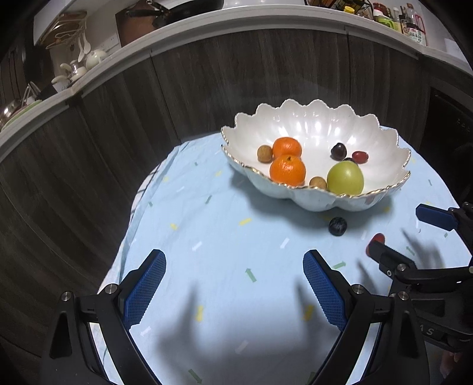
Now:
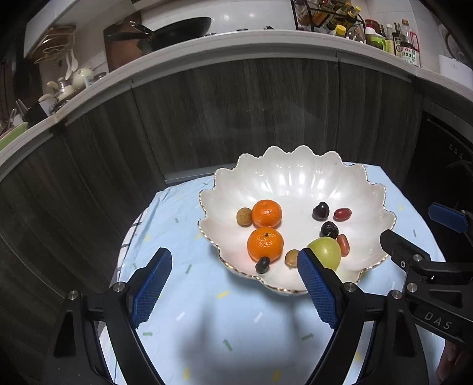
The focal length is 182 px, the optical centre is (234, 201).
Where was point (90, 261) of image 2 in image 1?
[102, 230]
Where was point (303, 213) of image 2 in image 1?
[321, 152]
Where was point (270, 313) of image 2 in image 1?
[297, 238]
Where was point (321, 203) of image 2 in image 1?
[339, 144]
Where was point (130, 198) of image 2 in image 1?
[145, 165]
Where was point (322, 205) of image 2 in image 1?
[339, 145]
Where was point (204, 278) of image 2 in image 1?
[224, 207]
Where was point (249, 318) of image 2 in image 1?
[274, 243]
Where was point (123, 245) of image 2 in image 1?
[139, 191]
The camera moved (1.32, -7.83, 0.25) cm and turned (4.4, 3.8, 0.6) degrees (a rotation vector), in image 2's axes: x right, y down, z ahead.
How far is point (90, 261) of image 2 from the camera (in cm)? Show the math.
Same point in image 1: (102, 230)
Lens distortion: too large to triangulate
Estimated depth: about 55.1 cm
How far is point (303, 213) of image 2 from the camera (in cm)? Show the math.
Same point in image 1: (321, 152)
Lens distortion: too large to triangulate
Estimated depth: about 29.0 cm
